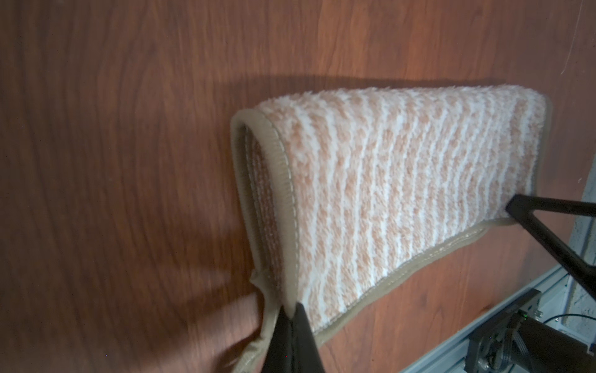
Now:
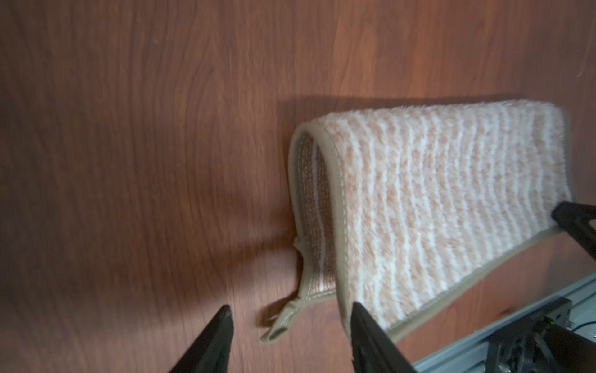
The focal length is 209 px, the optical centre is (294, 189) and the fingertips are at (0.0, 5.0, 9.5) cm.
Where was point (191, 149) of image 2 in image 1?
[128, 157]
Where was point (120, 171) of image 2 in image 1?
[16, 191]
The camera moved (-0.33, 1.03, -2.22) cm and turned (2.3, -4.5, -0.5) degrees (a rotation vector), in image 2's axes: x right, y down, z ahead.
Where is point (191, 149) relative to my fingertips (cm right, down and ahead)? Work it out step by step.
In image 1: (128, 157)
Lens distortion: small
With the camera's turn undone = (128, 157) rotated by (-2.3, 4.5, 0.5) degrees = (154, 166)
Disparity in x = 154 - 191 = -37 px
Pixels from centre = 154 - 294 = -140 px
Depth = (focal length · move right - pixels from centre · move ahead) / disparity = (209 · (-0.33) - (-140) · (-2.22)) / (-37) = (-68.97 - 310.8) / (-37) = -379.77 / (-37) = 10.3 cm
Right of the camera = (x - centre x) · depth / focal length = (191 - 294) · 10.3 / 209 = -5.1 cm
Down from the camera = (y - centre y) · depth / focal length = (149 - 189) · 10.3 / 209 = -2.0 cm
From the fingertips = (right, down, depth) - fingertips = (-5.1, -2.0, 10.3) - (0.0, 5.0, 9.5) = (-5.1, -7.0, 0.8) cm
Would closing now pinch that exact spot? no
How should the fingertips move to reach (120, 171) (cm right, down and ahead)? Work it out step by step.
In image 1: (16, 191)
Lens distortion: small
With the camera's turn undone = (16, 191) rotated by (-2.3, 4.5, 0.5) degrees = (57, 197)
Disparity in x = 57 - 120 = -63 px
Pixels from centre = 57 - 294 = -237 px
Depth = (focal length · move right - pixels from centre · move ahead) / disparity = (209 · (-0.33) - (-237) · (-2.22)) / (-63) = (-68.97 - 526.14) / (-63) = -595.11 / (-63) = 9.4 cm
Right of the camera = (x - centre x) · depth / focal length = (120 - 294) · 9.4 / 209 = -7.8 cm
Down from the camera = (y - centre y) · depth / focal length = (171 - 189) · 9.4 / 209 = -0.8 cm
From the fingertips = (right, down, depth) - fingertips = (-7.8, -0.8, 9.4) - (0.0, 5.0, 9.5) = (-7.8, -5.8, -0.1) cm
Would closing now pinch that exact spot? no
